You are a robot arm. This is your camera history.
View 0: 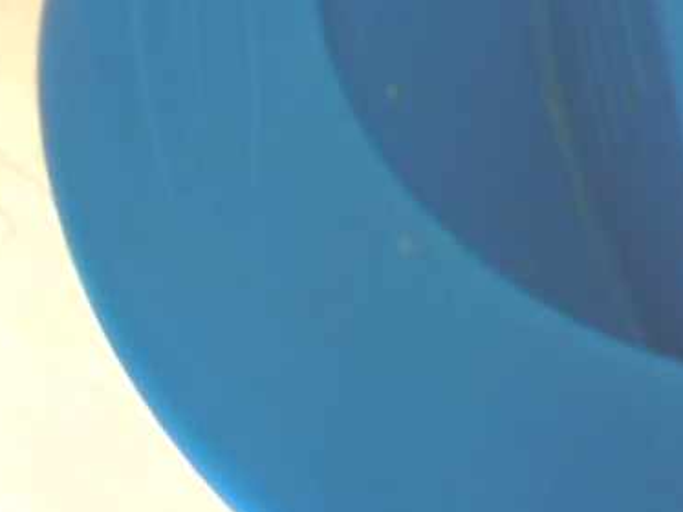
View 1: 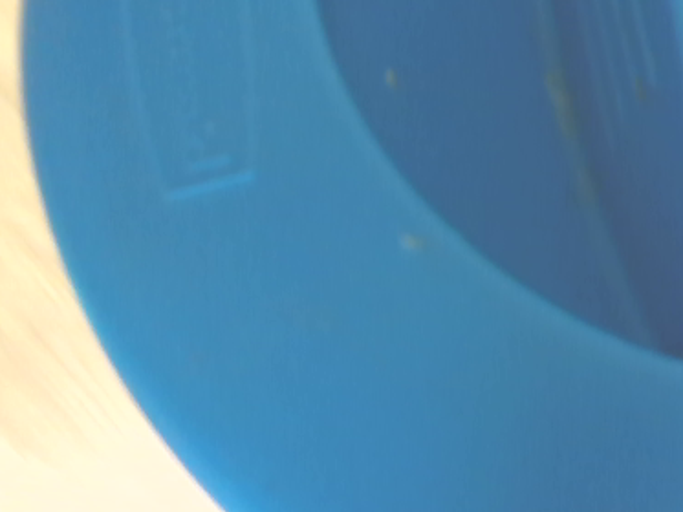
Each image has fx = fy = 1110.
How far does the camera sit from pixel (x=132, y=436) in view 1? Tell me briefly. Somewhere near 17.5 inches.
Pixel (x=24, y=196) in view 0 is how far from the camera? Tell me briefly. That's 14.6 inches.
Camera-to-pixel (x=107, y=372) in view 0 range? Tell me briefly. That's 16.4 inches.
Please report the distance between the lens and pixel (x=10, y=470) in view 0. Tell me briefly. Somewhere near 17.2 inches.
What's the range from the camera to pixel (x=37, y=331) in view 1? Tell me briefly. 16.6 inches or so.
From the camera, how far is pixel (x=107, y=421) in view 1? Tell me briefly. Estimated at 17.3 inches.
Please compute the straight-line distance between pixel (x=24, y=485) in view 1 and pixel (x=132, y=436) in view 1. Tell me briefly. I get 1.8 inches.
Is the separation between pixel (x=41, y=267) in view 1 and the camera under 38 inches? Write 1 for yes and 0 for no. 1
